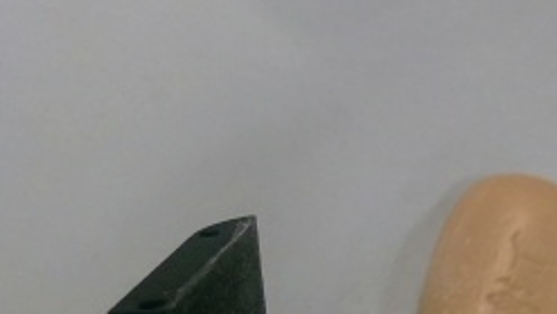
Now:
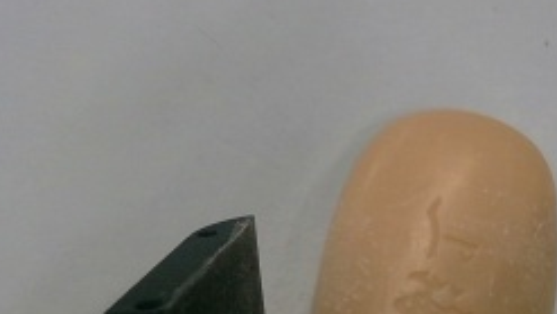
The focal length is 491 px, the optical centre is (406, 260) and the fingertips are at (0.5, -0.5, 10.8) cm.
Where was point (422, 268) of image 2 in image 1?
[506, 275]
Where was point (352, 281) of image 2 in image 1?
[456, 280]
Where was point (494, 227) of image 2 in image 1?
out of view
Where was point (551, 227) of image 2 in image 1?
out of view
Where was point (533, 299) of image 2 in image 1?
out of view
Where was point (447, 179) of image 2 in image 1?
[524, 218]
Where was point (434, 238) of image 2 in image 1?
[514, 256]
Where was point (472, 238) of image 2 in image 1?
[541, 258]
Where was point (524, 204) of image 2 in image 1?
out of view
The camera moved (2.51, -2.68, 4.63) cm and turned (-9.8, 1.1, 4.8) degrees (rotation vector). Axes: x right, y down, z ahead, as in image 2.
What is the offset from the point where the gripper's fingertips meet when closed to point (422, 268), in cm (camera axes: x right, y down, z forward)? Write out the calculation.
Same point in image 1: (506, 275)
Lens distortion: small
Without the rotation = (506, 275) rotated by (9.8, -1.1, -4.8) degrees = (495, 183)
Parallax in y = 183 - 268 = -85 px
Pixels from centre = 183 - 260 = -77 px
Depth = (focal length × move down - pixels from centre × move ahead) / parallax = (491 × (-2.68) - (-77) × 4.63) / (-85) = (-1315.88 - (-356.51)) / (-85) = -959.37 / (-85) = 11.3 cm
Right of the camera = (x - centre x) × depth / focal length = (422 - 406) × 11.3 / 491 = 0.4 cm
Down from the camera = (y - centre y) × depth / focal length = (268 - 260) × 11.3 / 491 = 0.2 cm
Offset = (right, down, depth) - fingertips = (0.4, 0.2, 11.3) - (0.5, -0.5, 10.8) = (-0.1, 0.7, 0.5) cm
Would the fingertips close on that exact spot? yes
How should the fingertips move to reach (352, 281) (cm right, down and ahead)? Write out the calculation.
Same point in image 1: (456, 280)
Lens distortion: small
Without the rotation = (456, 280) rotated by (9.8, -1.1, -4.8) degrees = (445, 192)
Parallax in x = 445 - 352 = 93 px
Pixels from centre = 445 - 406 = 39 px
Depth = (focal length × move right - pixels from centre × move ahead) / parallax = (491 × 2.51 - 39 × 4.63) / 93 = (1232.41 - 180.57) / 93 = 1051.84 / 93 = 11.3 cm
Right of the camera = (x - centre x) × depth / focal length = (352 - 406) × 11.3 / 491 = -1.2 cm
Down from the camera = (y - centre y) × depth / focal length = (281 - 260) × 11.3 / 491 = 0.5 cm
Offset = (right, down, depth) - fingertips = (-1.2, 0.5, 11.3) - (0.5, -0.5, 10.8) = (-1.7, 1.0, 0.5) cm
Would the fingertips close on that exact spot? maybe
